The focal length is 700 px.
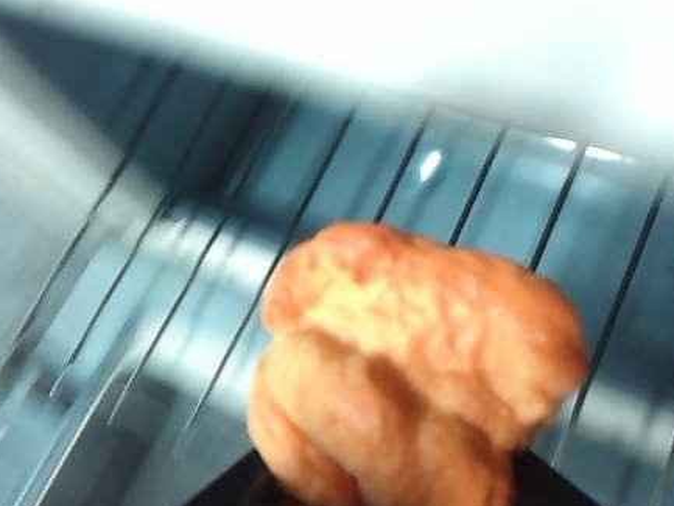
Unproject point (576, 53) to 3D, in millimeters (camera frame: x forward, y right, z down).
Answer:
(109, 37, -31)

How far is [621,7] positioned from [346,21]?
0.158 feet

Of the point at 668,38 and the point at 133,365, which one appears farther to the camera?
the point at 133,365

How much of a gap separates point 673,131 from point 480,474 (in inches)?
2.62

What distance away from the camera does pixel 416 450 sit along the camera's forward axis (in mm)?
105

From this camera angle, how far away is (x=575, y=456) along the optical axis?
226 mm

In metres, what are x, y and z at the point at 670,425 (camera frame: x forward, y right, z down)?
(0.222, 0.109, 0.057)

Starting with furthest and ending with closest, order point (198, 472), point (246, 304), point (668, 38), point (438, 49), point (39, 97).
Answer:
point (246, 304) → point (198, 472) → point (39, 97) → point (438, 49) → point (668, 38)

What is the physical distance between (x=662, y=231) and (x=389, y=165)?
107 millimetres

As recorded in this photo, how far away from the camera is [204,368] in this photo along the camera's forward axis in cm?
28.3

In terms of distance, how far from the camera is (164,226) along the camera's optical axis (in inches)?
10.20

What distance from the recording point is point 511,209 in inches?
10.46

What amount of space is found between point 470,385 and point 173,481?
0.187 meters

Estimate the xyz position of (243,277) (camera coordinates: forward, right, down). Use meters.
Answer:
(0.274, -0.036, 0.010)

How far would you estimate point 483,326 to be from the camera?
114 mm

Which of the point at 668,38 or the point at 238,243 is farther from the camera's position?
the point at 238,243

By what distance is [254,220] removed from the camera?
11.03 inches

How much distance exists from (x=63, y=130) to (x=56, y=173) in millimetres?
25

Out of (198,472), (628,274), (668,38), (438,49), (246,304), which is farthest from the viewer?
(246,304)

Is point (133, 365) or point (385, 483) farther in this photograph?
point (133, 365)

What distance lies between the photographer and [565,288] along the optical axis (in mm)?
247

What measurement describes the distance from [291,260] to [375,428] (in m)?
0.038

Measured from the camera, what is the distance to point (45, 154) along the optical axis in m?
0.234
